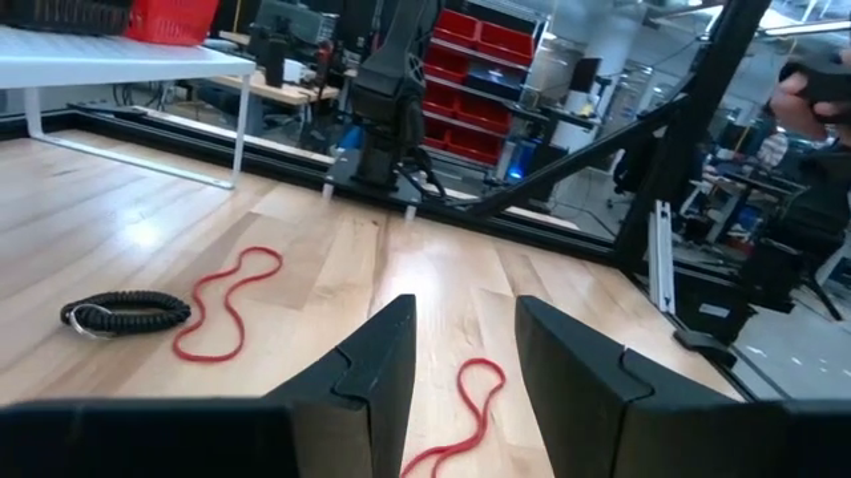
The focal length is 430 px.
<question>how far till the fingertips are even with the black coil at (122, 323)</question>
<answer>10.9 cm</answer>
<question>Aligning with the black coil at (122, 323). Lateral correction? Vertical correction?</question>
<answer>18.0 cm left, 6.7 cm down</answer>
